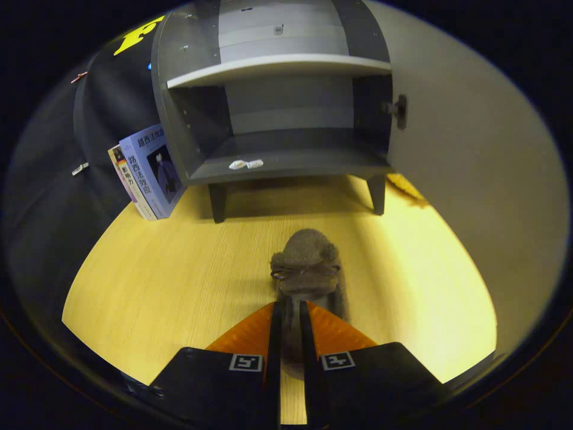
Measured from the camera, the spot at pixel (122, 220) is 445 mm away.
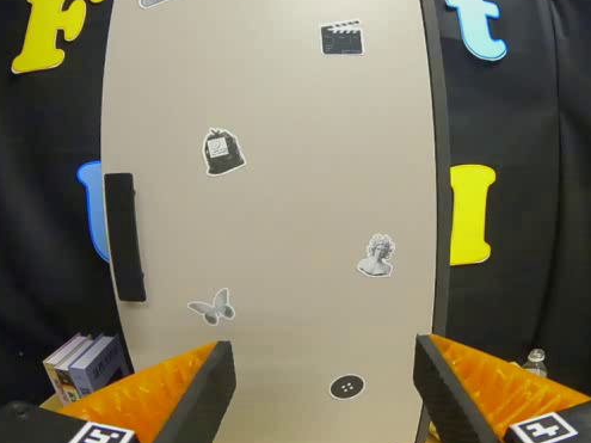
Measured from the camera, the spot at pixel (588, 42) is 800 mm away.
